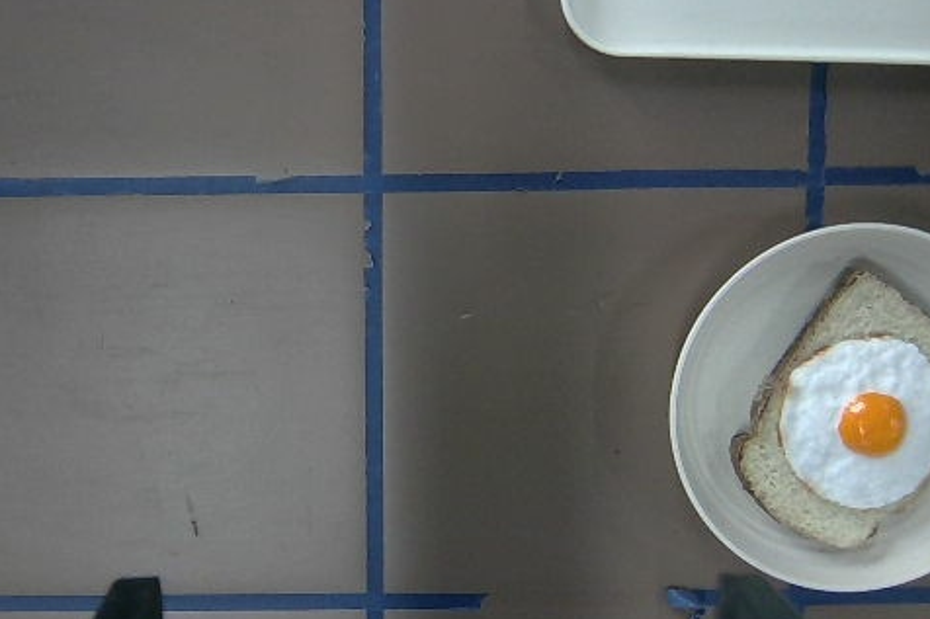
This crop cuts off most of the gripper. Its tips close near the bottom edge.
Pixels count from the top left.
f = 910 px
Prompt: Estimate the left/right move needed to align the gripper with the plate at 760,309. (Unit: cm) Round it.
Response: 20 cm right, more or less.

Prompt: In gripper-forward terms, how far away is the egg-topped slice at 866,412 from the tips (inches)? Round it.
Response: 12 in ahead.

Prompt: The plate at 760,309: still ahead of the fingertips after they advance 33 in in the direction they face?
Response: no

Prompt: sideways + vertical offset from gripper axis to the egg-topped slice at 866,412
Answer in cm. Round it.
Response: The gripper should go 25 cm right and 5 cm down.

